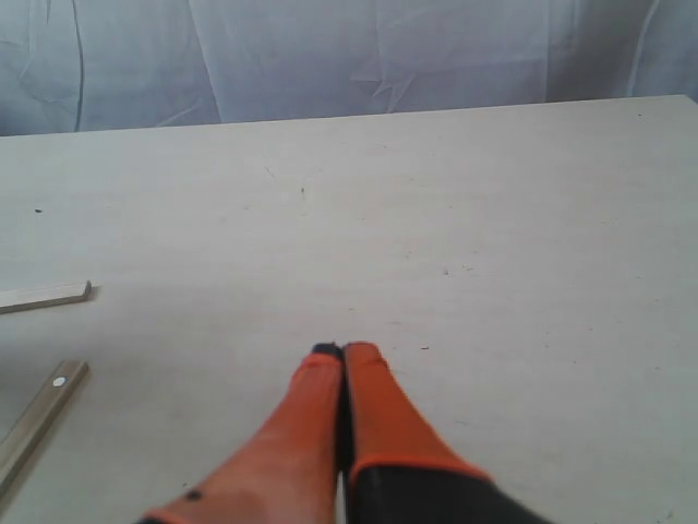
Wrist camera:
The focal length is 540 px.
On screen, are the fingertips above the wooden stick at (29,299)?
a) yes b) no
b
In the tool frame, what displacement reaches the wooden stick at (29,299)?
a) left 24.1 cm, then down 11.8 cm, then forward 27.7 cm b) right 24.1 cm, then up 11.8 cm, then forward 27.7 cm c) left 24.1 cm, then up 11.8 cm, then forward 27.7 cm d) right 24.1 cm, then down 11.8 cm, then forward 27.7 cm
a
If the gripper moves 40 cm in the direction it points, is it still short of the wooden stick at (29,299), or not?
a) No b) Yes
a
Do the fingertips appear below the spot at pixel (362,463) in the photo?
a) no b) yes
a
